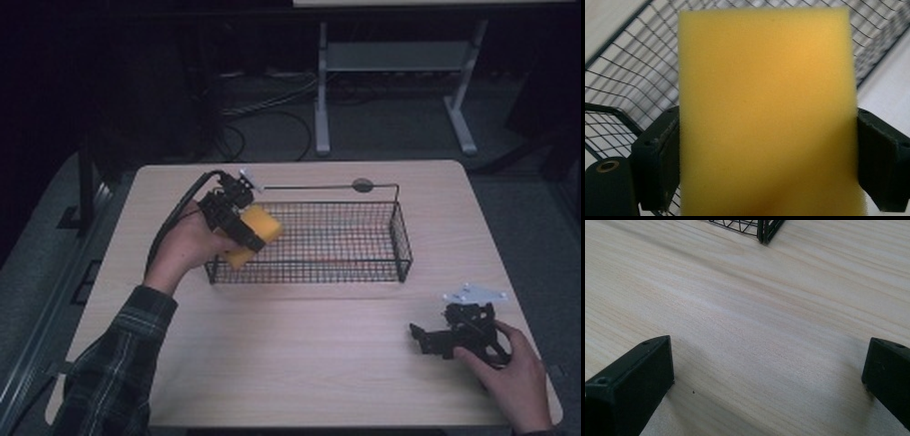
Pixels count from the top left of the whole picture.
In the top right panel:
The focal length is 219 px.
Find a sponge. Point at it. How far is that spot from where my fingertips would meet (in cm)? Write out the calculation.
Where the fingertips would meet: at (763, 118), depth ≈ 11.4 cm
Sponge: at (765, 114), depth ≈ 7.9 cm
Ahead = object depth − fingertip depth = 7.9 − 11.4 = -3.5 cm
Right of the fingertips ≈ -0.2 cm
Down from the fingertips ≈ -0.4 cm
Total distance = √(ahead² + right² + down²) = √((-3.5)² + (-0.2)² + (-0.4)²) = 3.5 cm
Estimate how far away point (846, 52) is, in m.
0.082
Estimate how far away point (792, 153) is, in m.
0.079
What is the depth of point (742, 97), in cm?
7.9
